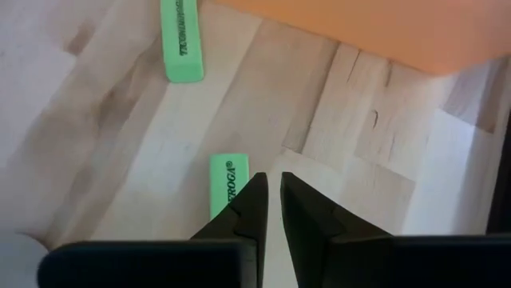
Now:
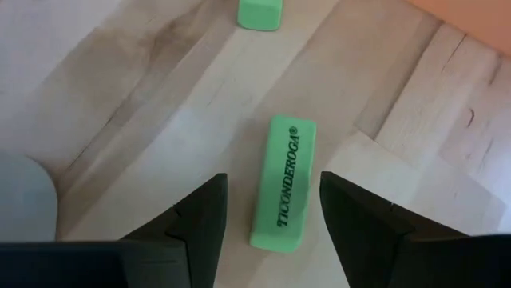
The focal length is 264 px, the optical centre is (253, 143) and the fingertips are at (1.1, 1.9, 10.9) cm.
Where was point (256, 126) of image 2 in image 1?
[198, 167]
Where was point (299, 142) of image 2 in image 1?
[235, 172]
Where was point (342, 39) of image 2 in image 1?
[259, 75]
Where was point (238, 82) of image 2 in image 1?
[177, 131]
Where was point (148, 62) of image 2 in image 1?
[97, 129]
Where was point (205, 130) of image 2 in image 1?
[157, 179]
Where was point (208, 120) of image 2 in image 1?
[158, 170]
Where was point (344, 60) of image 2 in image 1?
[264, 93]
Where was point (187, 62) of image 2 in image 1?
[130, 122]
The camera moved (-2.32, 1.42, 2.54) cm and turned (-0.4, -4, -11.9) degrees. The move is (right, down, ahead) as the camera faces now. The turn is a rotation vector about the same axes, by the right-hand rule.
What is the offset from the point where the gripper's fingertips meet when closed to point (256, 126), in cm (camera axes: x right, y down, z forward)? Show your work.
Same point in image 1: (198, 167)
Lens distortion: small
Without the rotation = (198, 167) rotated by (0.4, 4, 11.9) degrees = (213, 155)
Parallax in x = 213 - 256 = -43 px
Pixels from centre = 213 - 253 = -40 px
Depth = (focal length * move right - pixels from centre * move ahead) / parallax = (264 * (-2.32) - (-40) * 2.54) / (-43) = (-612.48 - (-101.6)) / (-43) = -510.88 / (-43) = 11.9 cm
Right of the camera = (x - centre x) * depth / focal length = (256 - 253) * 11.9 / 264 = 0.1 cm
Down from the camera = (y - centre y) * depth / focal length = (126 - 143) * 11.9 / 264 = -0.8 cm
Offset = (right, down, depth) - fingertips = (0.1, -0.8, 11.9) - (1.1, 1.9, 10.9) = (-1.0, -2.7, 1.0) cm
Between the fingers? no
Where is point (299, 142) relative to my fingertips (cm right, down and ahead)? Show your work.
Same point in image 1: (235, 172)
Lens distortion: small
Without the rotation = (235, 172) rotated by (0.4, 4, 11.9) degrees = (248, 168)
Parallax in x = 248 - 299 = -51 px
Pixels from centre = 248 - 253 = -5 px
Depth = (focal length * move right - pixels from centre * move ahead) / parallax = (264 * (-2.32) - (-5) * 2.54) / (-51) = (-612.48 - (-12.7)) / (-51) = -599.78 / (-51) = 11.8 cm
Right of the camera = (x - centre x) * depth / focal length = (299 - 253) * 11.8 / 264 = 2.1 cm
Down from the camera = (y - centre y) * depth / focal length = (142 - 143) * 11.8 / 264 = 0.0 cm
Offset = (right, down, depth) - fingertips = (2.1, 0.0, 11.8) - (1.1, 1.9, 10.9) = (1.0, -1.9, 0.9) cm
Between the fingers? maybe
